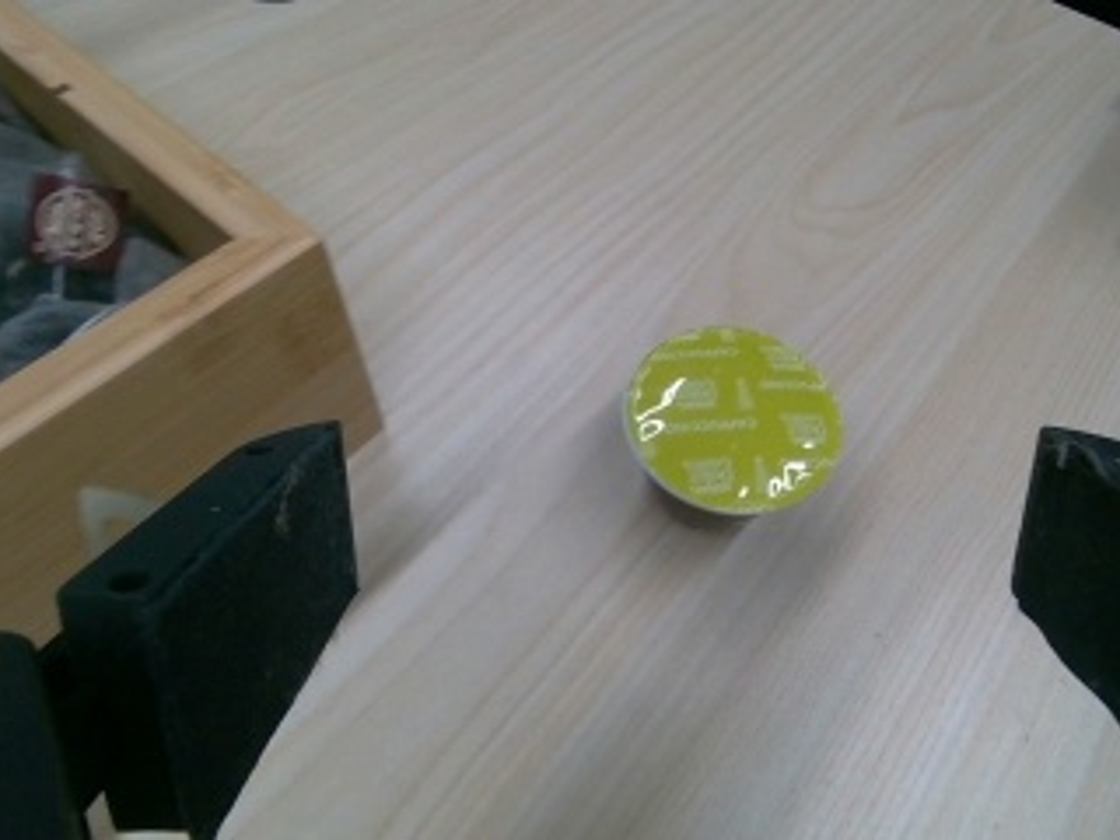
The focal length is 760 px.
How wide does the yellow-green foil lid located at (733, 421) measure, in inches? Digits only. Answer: 2
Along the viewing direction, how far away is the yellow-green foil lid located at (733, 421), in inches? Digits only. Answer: 7
